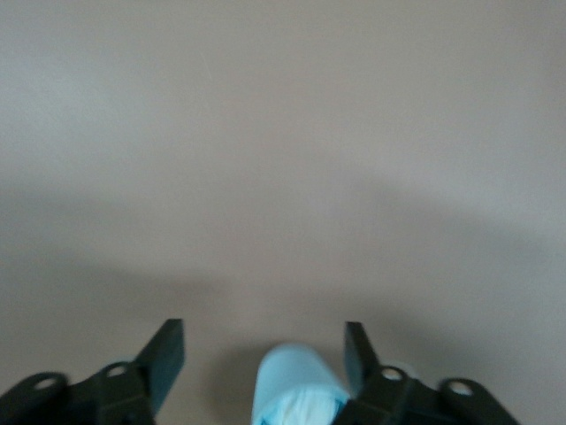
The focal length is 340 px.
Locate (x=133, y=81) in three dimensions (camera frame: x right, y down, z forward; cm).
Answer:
(-12.1, -10.7, 26.9)

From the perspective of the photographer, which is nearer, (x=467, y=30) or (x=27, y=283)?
(x=27, y=283)

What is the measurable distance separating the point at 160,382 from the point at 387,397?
84mm

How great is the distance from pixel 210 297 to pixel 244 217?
0.07 m

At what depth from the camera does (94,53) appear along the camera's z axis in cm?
26.4

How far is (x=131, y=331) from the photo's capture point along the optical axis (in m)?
0.27

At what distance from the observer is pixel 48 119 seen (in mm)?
260

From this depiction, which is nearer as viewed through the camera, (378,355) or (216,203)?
(216,203)

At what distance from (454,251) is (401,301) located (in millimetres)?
68

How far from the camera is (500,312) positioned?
32.1 cm

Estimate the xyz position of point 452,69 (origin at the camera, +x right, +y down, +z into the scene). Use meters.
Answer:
(0.151, -0.133, 0.309)

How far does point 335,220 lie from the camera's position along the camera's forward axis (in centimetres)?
29.6

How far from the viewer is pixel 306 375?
237 mm

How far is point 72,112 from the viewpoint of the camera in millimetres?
262

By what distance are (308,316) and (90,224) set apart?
19.1 cm

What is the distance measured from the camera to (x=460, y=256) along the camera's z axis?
0.31m

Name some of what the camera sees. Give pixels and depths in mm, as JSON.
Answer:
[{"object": "cup", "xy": [297, 385], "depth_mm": 223}]
